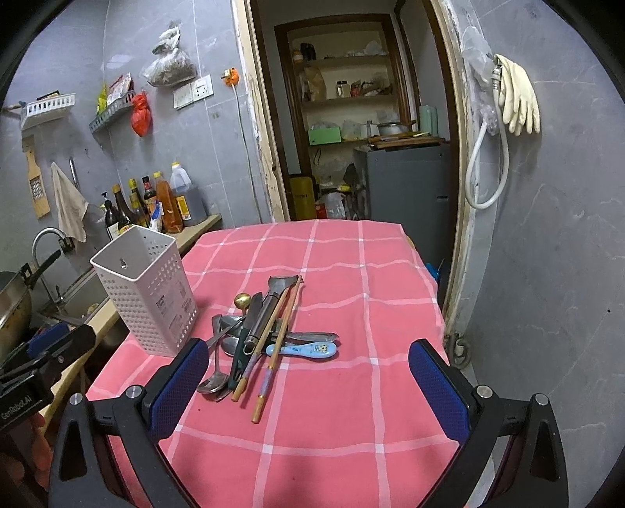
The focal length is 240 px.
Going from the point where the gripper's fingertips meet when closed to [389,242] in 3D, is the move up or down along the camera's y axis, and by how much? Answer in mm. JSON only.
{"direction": "up", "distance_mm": 98}

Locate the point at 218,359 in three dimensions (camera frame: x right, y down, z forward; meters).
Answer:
(-0.116, 0.113, 0.281)

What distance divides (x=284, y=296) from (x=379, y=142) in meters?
1.042

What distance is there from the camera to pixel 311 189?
1.641 metres

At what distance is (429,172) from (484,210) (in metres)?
0.410

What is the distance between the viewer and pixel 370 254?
1.440ft

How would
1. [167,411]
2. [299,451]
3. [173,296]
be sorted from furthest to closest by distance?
[173,296]
[299,451]
[167,411]

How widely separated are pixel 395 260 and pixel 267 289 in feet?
0.750

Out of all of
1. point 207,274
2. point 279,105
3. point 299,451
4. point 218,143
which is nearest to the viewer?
point 299,451

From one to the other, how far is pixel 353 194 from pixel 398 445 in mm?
1726

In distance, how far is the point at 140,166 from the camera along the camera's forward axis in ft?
2.550

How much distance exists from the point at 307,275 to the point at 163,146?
825mm

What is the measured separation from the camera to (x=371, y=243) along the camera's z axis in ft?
1.557

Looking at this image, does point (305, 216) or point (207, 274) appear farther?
point (305, 216)

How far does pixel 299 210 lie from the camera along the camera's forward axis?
5.550ft

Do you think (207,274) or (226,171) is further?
(226,171)

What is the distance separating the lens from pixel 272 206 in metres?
0.837

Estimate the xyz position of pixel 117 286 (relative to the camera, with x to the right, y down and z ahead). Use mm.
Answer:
(-229, 16, 219)

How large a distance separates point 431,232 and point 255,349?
1.188 meters

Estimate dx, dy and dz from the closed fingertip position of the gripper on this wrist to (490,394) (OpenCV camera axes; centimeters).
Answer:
(6.1, 0.5, -7.2)

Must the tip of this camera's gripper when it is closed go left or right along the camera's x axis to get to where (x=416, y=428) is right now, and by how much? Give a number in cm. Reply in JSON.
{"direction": "right", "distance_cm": 9.9}

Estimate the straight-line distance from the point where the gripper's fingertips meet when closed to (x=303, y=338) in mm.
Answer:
161

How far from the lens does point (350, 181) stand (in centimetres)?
163.7

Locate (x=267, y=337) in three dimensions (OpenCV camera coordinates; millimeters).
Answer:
(-53, 82, 295)

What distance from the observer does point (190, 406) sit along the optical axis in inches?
8.67

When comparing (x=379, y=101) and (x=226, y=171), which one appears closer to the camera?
(x=226, y=171)

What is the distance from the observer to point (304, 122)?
68.34 inches
